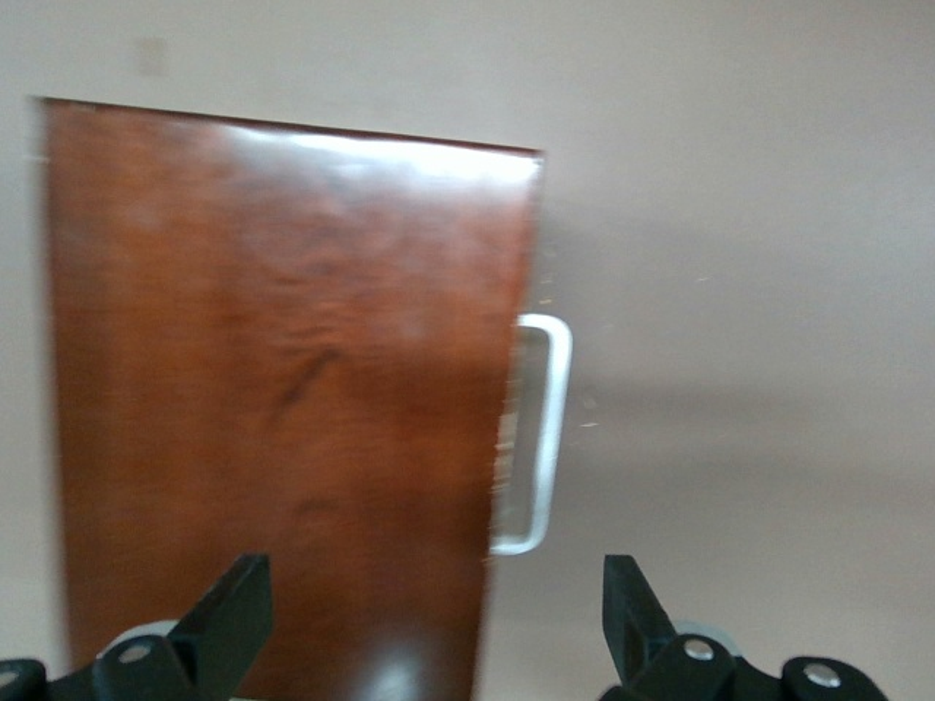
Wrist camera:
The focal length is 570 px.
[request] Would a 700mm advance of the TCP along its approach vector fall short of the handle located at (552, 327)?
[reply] Nope.
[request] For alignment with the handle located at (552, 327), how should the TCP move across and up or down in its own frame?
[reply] 8.3cm to the right; 5.7cm up.
